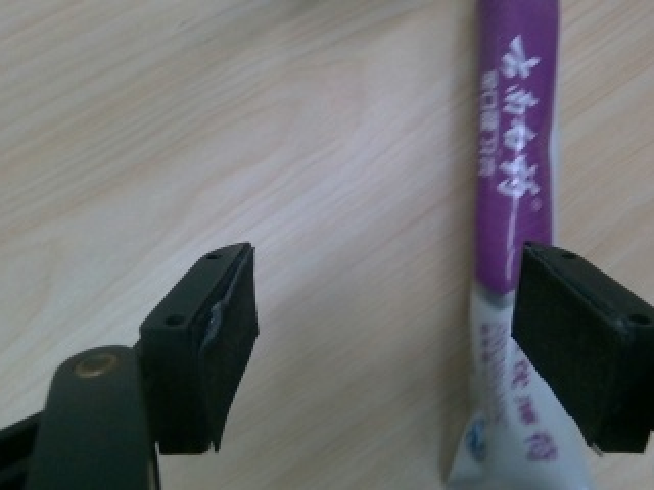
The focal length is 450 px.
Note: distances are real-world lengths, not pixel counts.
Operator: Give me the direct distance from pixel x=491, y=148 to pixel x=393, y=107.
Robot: 4.5 cm
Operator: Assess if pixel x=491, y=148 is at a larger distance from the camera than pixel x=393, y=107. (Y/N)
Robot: N
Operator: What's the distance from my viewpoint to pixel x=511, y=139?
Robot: 13.6 cm
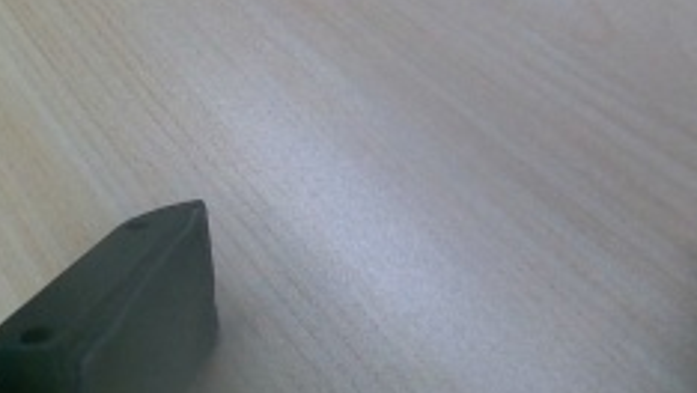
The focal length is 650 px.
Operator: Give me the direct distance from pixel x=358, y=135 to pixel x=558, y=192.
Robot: 3.8 cm
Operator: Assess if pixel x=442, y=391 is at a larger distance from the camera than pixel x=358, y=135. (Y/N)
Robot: N
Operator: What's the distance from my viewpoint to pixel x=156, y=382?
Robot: 7.7 cm
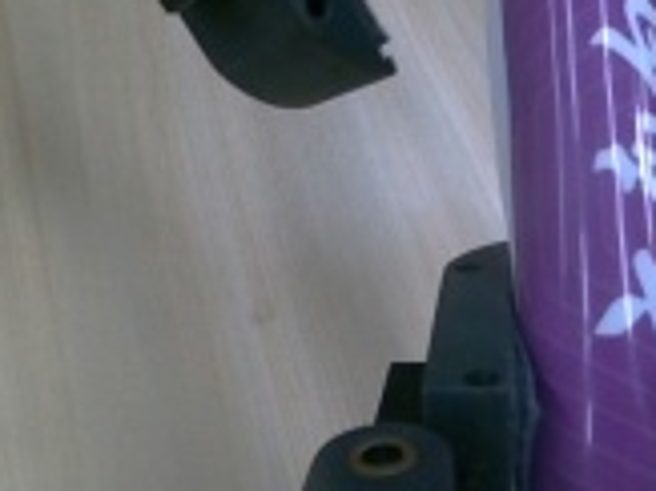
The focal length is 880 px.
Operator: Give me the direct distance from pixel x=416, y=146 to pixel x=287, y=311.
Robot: 5.5 cm
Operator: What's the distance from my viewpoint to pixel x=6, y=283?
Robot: 21.6 cm
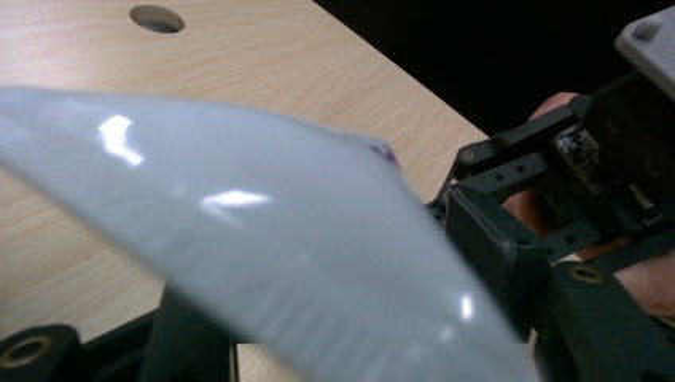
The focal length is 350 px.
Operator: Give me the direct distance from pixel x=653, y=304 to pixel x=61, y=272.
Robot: 27.8 cm
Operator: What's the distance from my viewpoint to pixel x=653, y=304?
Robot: 13.6 cm
